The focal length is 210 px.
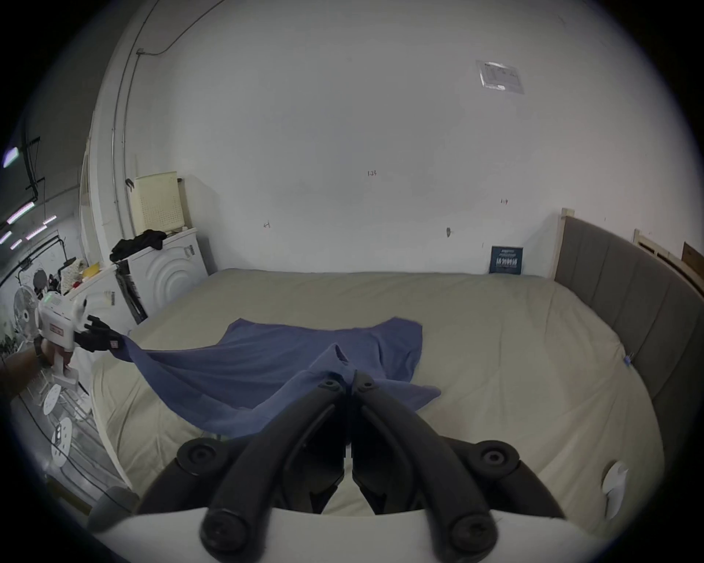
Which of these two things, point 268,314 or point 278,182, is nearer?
point 268,314

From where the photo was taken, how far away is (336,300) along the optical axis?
0.762 m

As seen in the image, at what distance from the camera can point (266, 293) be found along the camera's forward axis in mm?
877

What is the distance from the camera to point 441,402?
1.111 feet

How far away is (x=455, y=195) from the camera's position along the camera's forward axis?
2.589ft

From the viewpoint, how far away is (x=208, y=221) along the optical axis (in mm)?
1261

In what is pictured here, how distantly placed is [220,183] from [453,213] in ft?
4.539

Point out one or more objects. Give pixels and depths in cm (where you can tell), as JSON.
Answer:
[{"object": "cloth", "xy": [304, 351], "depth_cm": 50.0}, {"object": "grey padded headboard", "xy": [628, 285]}]

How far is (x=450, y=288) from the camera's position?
73.8cm

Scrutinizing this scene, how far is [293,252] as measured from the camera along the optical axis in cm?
114.5

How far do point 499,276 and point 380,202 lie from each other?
2.079 feet

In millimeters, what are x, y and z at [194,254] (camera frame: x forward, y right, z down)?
(1170, -1098, -193)

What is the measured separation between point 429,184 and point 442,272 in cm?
39.7

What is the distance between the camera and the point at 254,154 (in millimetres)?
954

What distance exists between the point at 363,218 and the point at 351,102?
574 millimetres

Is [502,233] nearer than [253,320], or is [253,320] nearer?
[253,320]

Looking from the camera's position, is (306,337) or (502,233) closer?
(306,337)

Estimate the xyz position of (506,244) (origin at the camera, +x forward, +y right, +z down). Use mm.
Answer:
(796, 727, -177)
